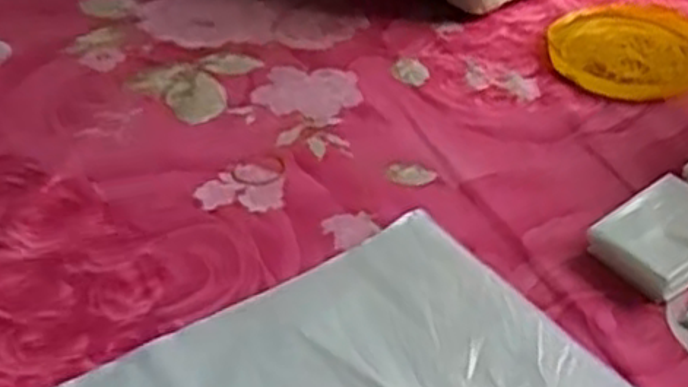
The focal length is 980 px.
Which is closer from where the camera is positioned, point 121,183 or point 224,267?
point 224,267

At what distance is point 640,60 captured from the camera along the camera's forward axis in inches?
31.46

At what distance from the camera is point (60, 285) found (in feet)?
2.09

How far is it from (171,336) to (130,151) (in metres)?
0.21

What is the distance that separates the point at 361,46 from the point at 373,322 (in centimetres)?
33.3

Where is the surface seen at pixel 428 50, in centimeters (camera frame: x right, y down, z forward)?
(7.3, -12.3, 84.4)

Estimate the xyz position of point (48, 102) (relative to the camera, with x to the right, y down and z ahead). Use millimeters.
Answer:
(-224, -69, 762)

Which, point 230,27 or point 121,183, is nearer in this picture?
point 121,183

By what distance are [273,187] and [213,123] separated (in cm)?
10.2

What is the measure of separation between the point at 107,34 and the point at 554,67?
39.4 cm

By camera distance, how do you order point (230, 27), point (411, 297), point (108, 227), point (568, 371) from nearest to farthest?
point (568, 371)
point (411, 297)
point (108, 227)
point (230, 27)

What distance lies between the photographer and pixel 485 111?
29.93 inches

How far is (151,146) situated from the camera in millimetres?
753

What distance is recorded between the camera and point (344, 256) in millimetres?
638

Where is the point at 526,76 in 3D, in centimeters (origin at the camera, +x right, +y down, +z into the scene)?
(15.0, -9.6, 80.2)

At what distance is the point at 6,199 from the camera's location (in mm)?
696

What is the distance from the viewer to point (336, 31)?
2.913 ft

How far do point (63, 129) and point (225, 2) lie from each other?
236 millimetres

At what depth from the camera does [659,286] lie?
588mm

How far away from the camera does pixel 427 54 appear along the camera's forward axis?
2.755ft

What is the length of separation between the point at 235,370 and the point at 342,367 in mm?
62

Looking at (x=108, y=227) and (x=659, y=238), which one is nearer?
(x=659, y=238)

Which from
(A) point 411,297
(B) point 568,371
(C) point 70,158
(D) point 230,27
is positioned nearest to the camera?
(B) point 568,371
